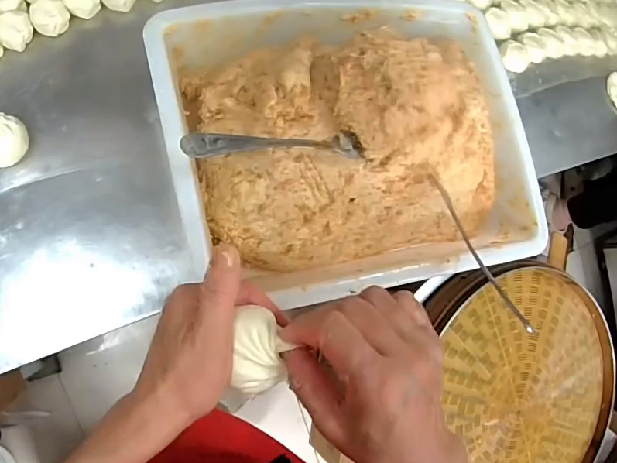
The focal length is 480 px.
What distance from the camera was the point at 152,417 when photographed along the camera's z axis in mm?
245

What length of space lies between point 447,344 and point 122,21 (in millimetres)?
639

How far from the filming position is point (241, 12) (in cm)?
40.5

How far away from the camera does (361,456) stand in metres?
0.238

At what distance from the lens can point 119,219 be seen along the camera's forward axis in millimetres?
454

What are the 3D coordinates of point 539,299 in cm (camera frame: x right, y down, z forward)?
(41.5, 10.0, 76.9)

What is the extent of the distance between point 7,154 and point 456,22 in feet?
1.628

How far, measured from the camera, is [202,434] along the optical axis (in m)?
0.626

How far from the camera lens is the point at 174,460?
1.756ft

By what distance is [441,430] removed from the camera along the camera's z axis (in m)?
0.255

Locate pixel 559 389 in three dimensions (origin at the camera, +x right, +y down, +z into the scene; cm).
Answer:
(49.8, 27.1, 78.8)

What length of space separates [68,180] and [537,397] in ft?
2.673

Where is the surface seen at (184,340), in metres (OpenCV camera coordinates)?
(-0.068, 0.060, 0.249)

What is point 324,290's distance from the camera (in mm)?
382

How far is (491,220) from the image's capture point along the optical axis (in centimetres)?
52.1
